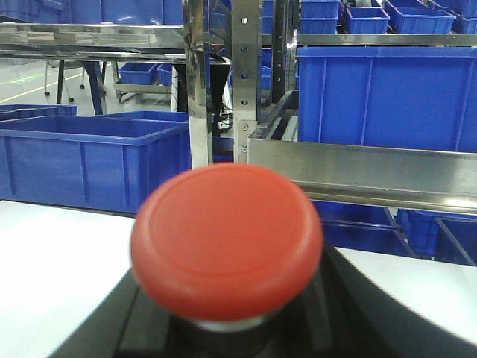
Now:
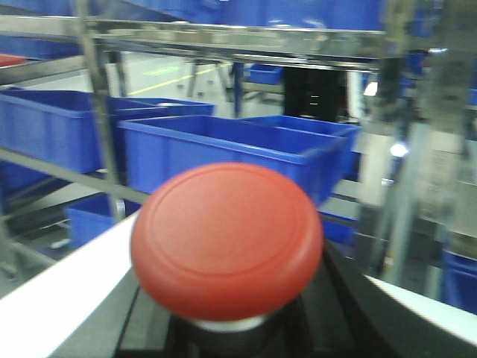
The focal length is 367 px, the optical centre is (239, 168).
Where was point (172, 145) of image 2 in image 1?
[15, 144]
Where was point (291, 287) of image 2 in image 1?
on the gripper
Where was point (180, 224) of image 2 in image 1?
moved
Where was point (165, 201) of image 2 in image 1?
moved
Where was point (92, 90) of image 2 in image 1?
out of view
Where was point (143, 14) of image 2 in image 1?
out of view
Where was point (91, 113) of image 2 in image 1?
out of view
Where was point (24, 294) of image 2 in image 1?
out of view
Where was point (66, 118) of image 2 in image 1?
out of view
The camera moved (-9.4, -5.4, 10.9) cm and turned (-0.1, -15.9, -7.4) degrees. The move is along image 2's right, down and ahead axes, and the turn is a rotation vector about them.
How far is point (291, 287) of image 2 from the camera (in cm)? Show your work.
In image 1: it moves with the camera, so can't triangulate
Depth by eye ≈ 7.2 cm
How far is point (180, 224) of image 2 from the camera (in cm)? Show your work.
In image 1: it moved, so can't triangulate
Depth by eye ≈ 7.8 cm
